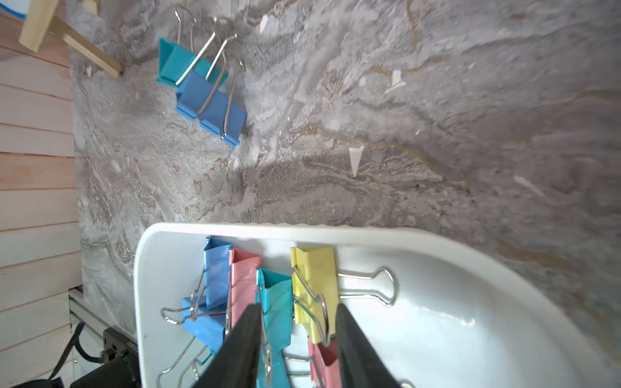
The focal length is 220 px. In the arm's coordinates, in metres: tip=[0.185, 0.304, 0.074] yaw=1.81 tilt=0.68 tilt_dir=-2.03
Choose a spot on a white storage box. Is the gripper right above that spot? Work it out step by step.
White storage box: pixel (471, 329)
Going straight down, the gripper lands at: (348, 267)
Offset right in the image ~ 0.068 m
Offset up in the image ~ -0.019 m
Image right, in the arm's axes = (cos(yaw), sin(yaw)) = (cos(1.81), sin(1.81)) = (-0.237, 0.972)
Image up, in the arm's axes = (-sin(yaw), cos(yaw)) = (-0.972, -0.237)
Move = offset right * image right + offset up * image up = 0.068 * (-0.237, 0.972) + (-0.019) * (-0.972, -0.237) = (0.002, 0.071) m
Target = tip + move = (0.185, 0.304) + (0.002, 0.071) = (0.187, 0.375) m
Length of the move = sqrt(0.002**2 + 0.071**2) = 0.071 m
Lined up (within 0.02 m)? 0.071 >= 0.02, so no
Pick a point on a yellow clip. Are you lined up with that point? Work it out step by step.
Yellow clip: pixel (313, 260)
Going straight down, the gripper lands at: (348, 267)
Offset right in the image ~ -0.016 m
Offset up in the image ~ 0.008 m
Image right, in the arm's axes = (cos(yaw), sin(yaw)) = (cos(1.81), sin(1.81)) = (-0.237, 0.972)
Image up, in the arm's axes = (-sin(yaw), cos(yaw)) = (-0.972, -0.237)
Move = offset right * image right + offset up * image up = -0.016 * (-0.237, 0.972) + 0.008 * (-0.972, -0.237) = (-0.004, -0.017) m
Target = tip + move = (0.185, 0.304) + (-0.004, -0.017) = (0.181, 0.287) m
Length of the move = sqrt((-0.004)**2 + (-0.017)**2) = 0.017 m
Lined up (within 0.02 m)? 0.017 < 0.02, so yes
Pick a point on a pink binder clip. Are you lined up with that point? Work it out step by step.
Pink binder clip: pixel (244, 262)
Going straight down, the gripper lands at: (348, 267)
Offset right in the image ~ -0.075 m
Offset up in the image ~ -0.004 m
Image right, in the arm's axes = (cos(yaw), sin(yaw)) = (cos(1.81), sin(1.81)) = (-0.237, 0.972)
Image up, in the arm's axes = (-sin(yaw), cos(yaw)) = (-0.972, -0.237)
Move = offset right * image right + offset up * image up = -0.075 * (-0.237, 0.972) + (-0.004) * (-0.972, -0.237) = (0.022, -0.072) m
Target = tip + move = (0.185, 0.304) + (0.022, -0.072) = (0.207, 0.232) m
Length of the move = sqrt(0.022**2 + (-0.072)**2) = 0.075 m
Lined up (within 0.02 m)? 0.075 >= 0.02, so no
